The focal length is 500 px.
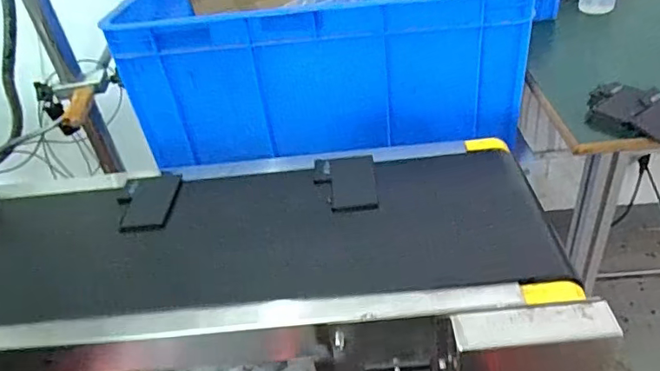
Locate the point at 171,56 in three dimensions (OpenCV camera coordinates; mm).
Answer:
(-221, -180, 706)

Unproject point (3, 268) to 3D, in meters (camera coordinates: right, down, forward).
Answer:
(-0.484, 0.123, 0.758)

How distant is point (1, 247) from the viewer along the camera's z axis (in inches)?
29.35

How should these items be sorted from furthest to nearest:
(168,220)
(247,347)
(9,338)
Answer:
1. (247,347)
2. (9,338)
3. (168,220)

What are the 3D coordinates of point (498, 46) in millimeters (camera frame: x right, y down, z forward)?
(227, -188, 668)

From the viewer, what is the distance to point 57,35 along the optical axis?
0.838m

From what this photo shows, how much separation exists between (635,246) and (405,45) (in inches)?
47.65

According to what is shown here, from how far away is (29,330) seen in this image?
0.703 m

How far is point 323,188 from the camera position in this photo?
0.547m

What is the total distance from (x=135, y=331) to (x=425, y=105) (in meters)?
0.585

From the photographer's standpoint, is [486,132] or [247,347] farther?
[247,347]

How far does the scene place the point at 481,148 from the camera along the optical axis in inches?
23.26

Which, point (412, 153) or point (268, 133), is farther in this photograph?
point (268, 133)

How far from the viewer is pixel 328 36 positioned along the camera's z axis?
67.0 centimetres

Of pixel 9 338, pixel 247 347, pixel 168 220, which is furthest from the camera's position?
pixel 247 347

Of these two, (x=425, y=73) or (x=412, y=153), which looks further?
(x=425, y=73)

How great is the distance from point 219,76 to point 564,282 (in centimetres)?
52.7

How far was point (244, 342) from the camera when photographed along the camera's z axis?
858 millimetres

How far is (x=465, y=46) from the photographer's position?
669 millimetres

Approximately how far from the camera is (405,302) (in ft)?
1.369

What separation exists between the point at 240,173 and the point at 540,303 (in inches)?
14.39

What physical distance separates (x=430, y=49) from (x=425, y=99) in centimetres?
7.5

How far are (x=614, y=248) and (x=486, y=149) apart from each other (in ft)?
3.826
